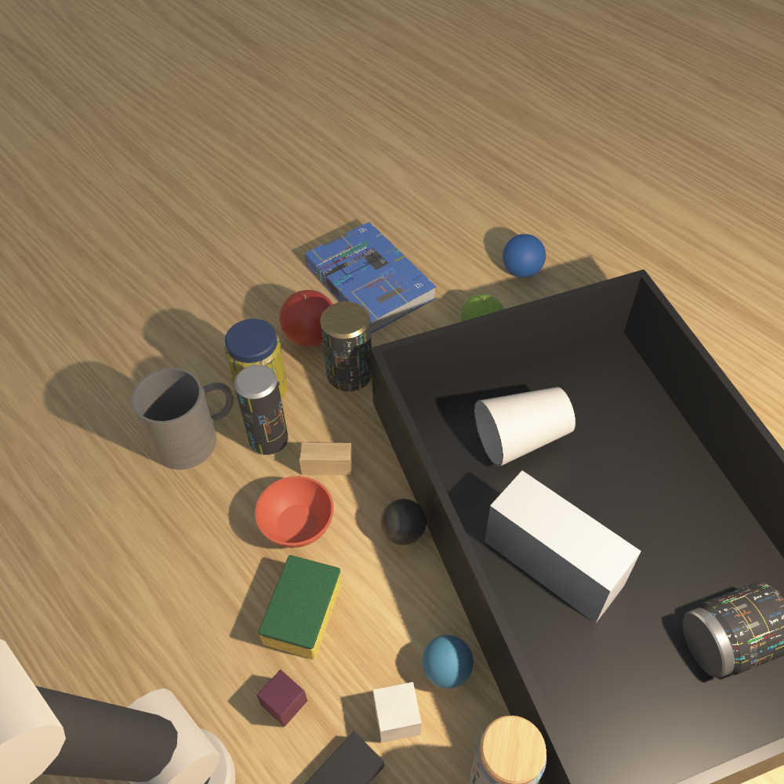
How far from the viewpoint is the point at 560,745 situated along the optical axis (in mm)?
800

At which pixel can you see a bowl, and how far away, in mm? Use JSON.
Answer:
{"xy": [294, 511], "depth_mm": 1086}

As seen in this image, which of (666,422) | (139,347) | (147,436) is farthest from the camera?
(139,347)

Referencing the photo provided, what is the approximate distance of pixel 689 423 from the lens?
115.8 cm

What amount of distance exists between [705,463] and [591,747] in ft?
1.34

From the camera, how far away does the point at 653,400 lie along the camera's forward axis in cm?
118.6

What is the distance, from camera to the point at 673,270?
1.34 metres

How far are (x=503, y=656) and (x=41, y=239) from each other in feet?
3.32

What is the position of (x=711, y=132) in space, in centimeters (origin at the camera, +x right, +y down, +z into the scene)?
(58.1, -47.3, 155.3)

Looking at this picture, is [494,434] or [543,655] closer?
[543,655]

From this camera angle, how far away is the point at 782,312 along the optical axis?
4.219 feet

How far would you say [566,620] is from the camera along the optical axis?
39.20 inches

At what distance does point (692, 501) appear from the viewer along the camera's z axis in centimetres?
108.9

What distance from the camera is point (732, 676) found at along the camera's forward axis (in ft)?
3.13

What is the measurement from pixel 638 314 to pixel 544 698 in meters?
0.55

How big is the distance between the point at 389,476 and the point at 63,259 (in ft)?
2.19

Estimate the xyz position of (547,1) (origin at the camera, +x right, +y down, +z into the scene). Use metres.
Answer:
(0.335, -0.840, 1.836)

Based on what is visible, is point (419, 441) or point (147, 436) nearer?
point (419, 441)
